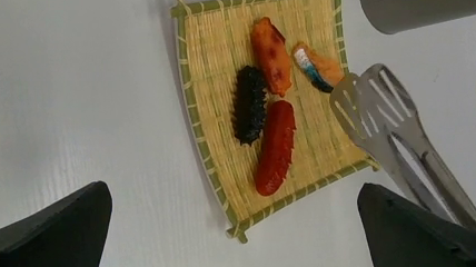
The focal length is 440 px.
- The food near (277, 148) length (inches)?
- 3.7 inches
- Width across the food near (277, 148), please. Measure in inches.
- 1.1 inches
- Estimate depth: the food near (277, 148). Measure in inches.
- 16.3 inches
